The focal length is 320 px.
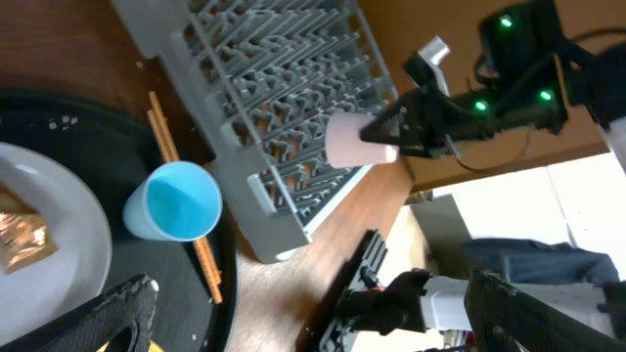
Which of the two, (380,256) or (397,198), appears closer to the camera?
(380,256)

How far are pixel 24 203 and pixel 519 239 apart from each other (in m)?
3.100

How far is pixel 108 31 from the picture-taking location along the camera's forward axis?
376 mm

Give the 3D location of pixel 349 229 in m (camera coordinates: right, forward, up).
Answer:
(0.073, 0.646, -0.106)

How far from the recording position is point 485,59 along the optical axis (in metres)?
0.347

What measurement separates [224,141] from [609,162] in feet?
9.113

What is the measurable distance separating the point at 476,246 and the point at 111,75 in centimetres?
292.2

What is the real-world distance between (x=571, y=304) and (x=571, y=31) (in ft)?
1.820

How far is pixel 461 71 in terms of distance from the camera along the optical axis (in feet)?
2.443

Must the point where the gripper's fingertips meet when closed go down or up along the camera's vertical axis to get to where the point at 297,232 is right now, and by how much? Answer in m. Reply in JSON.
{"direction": "down", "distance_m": 0.036}

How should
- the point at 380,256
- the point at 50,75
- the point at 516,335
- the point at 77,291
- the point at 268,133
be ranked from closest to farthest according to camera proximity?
1. the point at 516,335
2. the point at 77,291
3. the point at 50,75
4. the point at 268,133
5. the point at 380,256

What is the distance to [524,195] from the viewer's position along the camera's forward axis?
98.28 inches

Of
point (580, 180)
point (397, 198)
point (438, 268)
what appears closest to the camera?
point (397, 198)

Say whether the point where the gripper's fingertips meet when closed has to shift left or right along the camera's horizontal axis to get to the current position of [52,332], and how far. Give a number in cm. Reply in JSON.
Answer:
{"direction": "left", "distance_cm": 5.0}

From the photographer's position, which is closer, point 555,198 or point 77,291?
point 77,291

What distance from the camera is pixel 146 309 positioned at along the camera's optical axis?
0.090 meters

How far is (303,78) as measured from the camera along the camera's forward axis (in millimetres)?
609

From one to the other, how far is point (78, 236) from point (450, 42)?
2.540ft

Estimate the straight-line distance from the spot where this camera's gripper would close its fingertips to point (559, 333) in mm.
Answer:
60

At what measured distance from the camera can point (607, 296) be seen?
33.6cm

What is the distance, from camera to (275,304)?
0.461 meters

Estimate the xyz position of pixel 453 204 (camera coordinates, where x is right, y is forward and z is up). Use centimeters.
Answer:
(120.2, 272.5, -24.1)

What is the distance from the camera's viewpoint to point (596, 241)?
236.4 centimetres

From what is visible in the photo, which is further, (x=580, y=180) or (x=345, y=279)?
(x=580, y=180)

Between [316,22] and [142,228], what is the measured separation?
485 millimetres

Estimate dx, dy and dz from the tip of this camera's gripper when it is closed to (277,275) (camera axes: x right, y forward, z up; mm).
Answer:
(-54, 381, -114)

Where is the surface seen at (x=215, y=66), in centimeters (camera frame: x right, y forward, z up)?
(-11.1, 35.8, 12.4)
